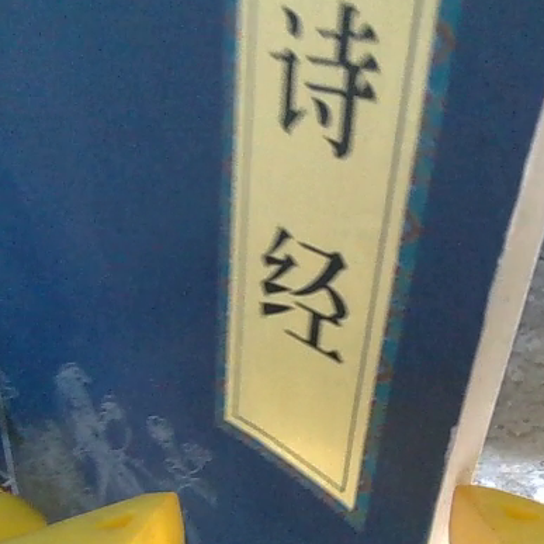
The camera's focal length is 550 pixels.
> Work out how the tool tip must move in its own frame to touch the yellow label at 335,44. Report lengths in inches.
0.1 in right, 2.9 in up, 0.6 in forward.
